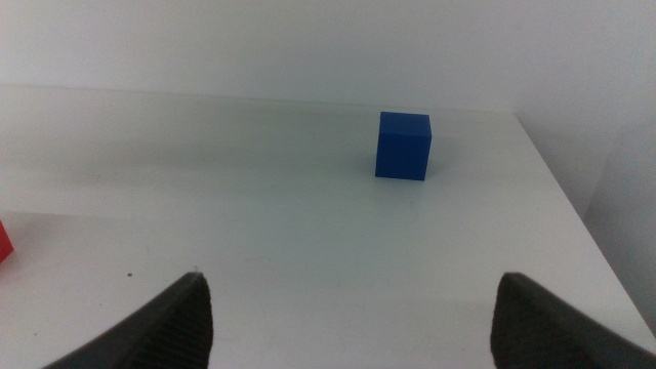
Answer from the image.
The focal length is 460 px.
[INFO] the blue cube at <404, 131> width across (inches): 1.9
